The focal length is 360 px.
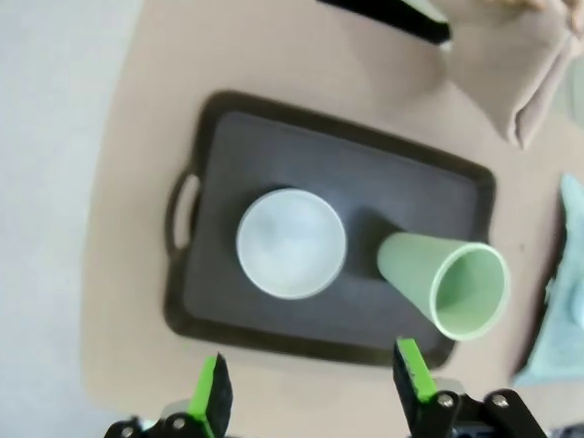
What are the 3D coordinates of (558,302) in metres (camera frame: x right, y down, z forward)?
(0.495, 0.151, 0.530)

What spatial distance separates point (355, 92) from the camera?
45.5 cm

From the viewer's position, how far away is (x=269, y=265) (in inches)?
16.51

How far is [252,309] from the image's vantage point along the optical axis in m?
0.446

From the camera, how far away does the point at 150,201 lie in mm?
404

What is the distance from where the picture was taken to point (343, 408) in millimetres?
501

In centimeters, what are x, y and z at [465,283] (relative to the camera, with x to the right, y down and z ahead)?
(18.9, 6.9, 35.8)

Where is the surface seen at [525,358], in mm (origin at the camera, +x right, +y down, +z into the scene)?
(477, 280, 591)

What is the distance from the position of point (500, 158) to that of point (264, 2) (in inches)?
17.35

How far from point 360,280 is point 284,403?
0.687 feet

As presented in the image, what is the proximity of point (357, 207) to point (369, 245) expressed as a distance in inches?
2.22

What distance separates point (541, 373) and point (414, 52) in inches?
24.73

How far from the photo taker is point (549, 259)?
582 millimetres

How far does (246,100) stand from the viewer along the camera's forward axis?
41.7 centimetres

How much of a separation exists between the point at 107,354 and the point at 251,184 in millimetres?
290

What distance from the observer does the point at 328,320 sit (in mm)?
475

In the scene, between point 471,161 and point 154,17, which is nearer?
point 154,17

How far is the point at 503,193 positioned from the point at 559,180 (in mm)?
186

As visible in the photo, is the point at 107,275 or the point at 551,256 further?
the point at 551,256

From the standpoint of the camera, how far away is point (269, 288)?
16.19 inches
